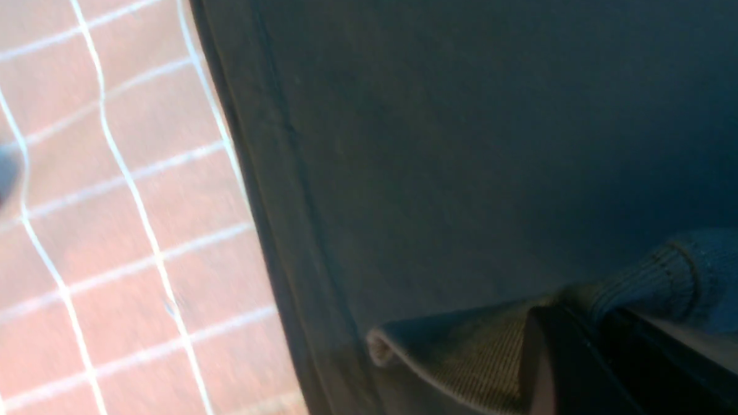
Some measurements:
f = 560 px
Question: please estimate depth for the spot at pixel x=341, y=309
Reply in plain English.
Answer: Somewhere near 24.8 cm.

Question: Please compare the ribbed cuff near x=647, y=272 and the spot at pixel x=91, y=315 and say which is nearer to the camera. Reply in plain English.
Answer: Should be the ribbed cuff near x=647, y=272.

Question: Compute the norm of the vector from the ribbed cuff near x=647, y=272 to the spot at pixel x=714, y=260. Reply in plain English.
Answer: Close to 1.7 cm.

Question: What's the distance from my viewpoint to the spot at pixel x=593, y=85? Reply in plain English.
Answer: It's about 24.9 cm away.

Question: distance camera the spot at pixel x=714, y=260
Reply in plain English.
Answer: Approximately 12.0 cm.

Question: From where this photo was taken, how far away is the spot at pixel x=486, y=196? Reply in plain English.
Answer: 24.9 cm.

